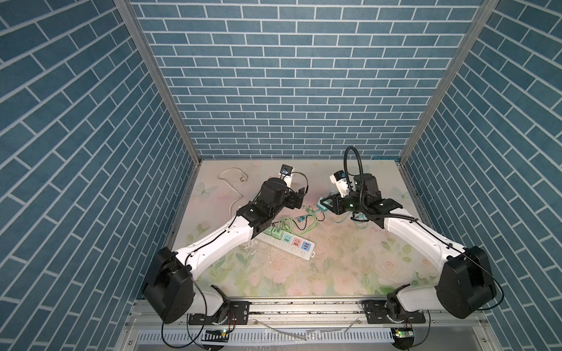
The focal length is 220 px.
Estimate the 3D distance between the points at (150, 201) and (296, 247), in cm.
61.5
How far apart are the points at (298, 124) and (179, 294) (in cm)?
88.8
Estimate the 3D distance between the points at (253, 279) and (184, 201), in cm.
57.5
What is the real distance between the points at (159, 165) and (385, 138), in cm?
111.6
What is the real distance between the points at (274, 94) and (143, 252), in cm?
83.2
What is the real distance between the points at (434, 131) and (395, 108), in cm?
21.1
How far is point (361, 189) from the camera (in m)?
0.653
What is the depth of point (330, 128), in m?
1.116
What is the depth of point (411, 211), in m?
1.040
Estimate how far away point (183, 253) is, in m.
0.448
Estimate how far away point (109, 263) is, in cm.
66.3
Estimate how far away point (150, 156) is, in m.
0.862
